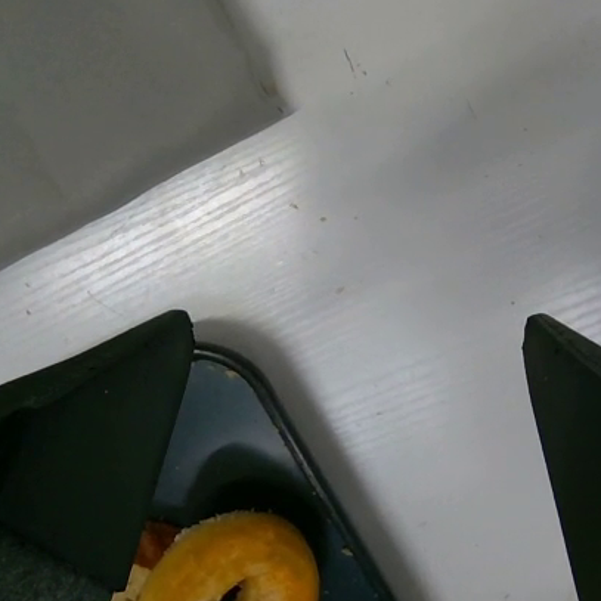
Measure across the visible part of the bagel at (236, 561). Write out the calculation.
Physical size ~ 7.1 cm
Endpoints: (157, 561), (315, 561)
Size in the image = 315 - 157 = 158 px
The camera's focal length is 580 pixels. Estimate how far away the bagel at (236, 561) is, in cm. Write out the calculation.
Distance = focal length * physical size / size in the image = 580 * 7.1 / 158 = 26.1 cm
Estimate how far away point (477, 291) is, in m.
0.267
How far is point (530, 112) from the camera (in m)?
0.249
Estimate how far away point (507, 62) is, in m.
0.244
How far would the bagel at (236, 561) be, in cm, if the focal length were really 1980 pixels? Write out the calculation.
Distance = focal length * physical size / size in the image = 1980 * 7.1 / 158 = 89.0 cm
